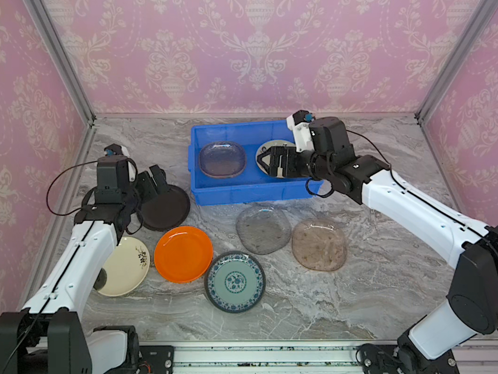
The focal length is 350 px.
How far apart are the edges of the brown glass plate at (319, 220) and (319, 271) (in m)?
0.14
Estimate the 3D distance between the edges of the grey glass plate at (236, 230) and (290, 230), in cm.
14.9
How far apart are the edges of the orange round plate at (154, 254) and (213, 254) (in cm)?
15.3
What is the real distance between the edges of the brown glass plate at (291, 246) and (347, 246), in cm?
14.7
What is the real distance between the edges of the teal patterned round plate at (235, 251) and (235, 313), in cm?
14.4
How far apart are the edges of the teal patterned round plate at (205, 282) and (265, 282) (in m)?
0.15
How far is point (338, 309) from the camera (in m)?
0.83
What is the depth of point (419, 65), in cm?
111.0
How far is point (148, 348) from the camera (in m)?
0.77
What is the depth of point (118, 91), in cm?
120.1
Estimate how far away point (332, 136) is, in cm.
64.2
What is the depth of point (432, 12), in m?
0.97
